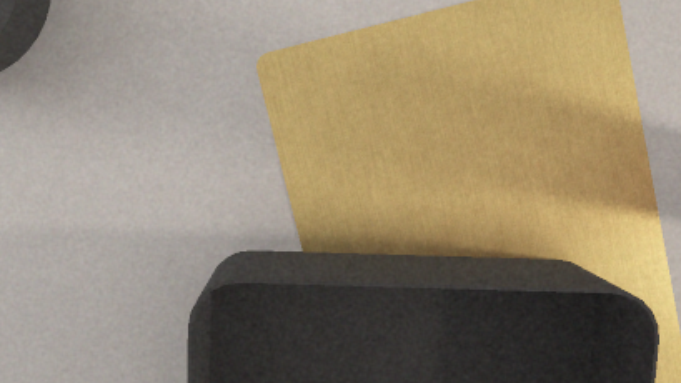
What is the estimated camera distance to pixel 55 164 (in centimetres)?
43.0

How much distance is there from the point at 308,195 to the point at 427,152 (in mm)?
76

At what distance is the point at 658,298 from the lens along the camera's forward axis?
0.456m

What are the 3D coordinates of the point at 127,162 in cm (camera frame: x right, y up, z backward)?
(-12.8, 1.7, -43.2)

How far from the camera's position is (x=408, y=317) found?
17.56 inches

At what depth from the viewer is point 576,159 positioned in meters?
0.445

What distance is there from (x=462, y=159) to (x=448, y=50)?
6.4 centimetres

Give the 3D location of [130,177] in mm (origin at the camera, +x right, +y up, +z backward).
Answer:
(-126, 9, -433)

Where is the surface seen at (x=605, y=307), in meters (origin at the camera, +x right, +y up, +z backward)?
(0.157, -0.069, -0.436)

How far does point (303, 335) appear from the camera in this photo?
17.48 inches

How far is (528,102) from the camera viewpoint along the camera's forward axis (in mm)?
440

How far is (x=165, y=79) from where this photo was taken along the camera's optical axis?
0.429 meters

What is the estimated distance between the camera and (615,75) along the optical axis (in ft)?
1.446

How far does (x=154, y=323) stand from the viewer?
1.452ft
